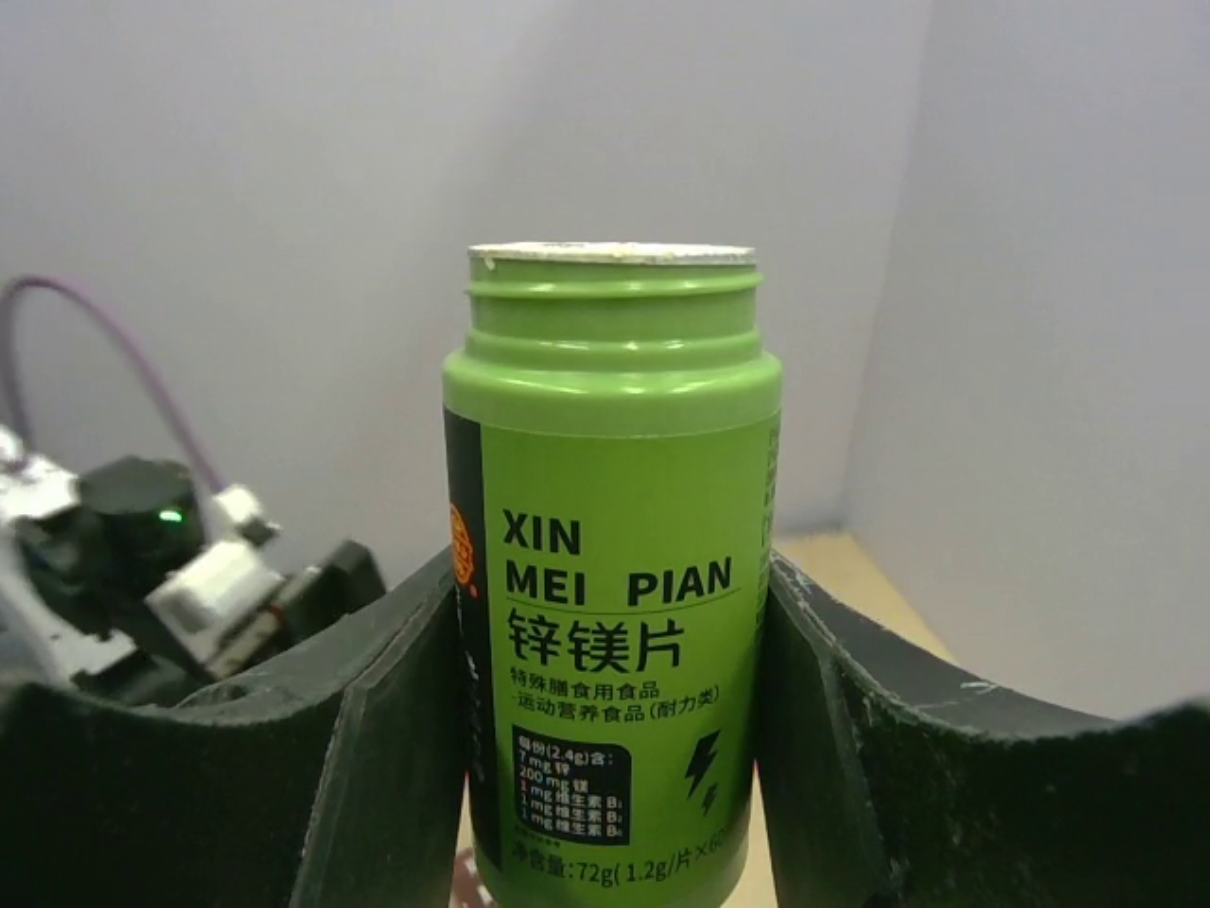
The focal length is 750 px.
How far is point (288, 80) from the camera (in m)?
0.66
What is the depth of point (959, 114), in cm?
71.5
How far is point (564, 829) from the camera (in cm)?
10.3
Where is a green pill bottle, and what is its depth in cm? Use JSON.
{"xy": [615, 383], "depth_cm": 8.6}
